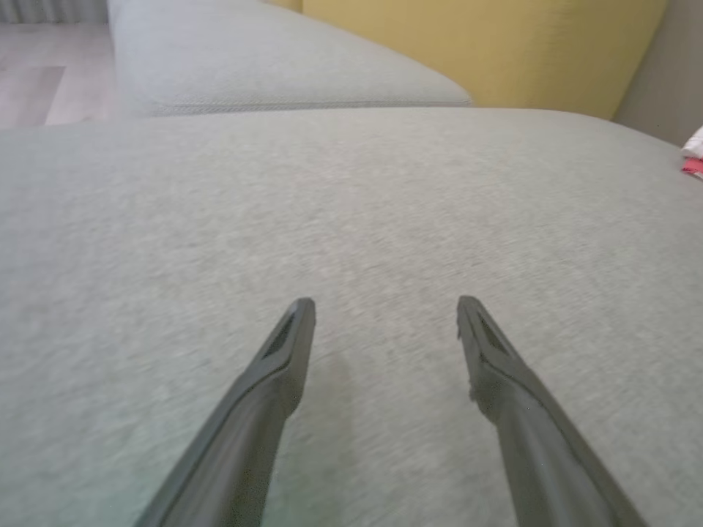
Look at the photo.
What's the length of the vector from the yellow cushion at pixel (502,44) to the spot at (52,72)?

189.2 centimeters

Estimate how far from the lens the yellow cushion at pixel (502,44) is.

62.5 centimeters

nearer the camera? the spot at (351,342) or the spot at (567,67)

The spot at (351,342)

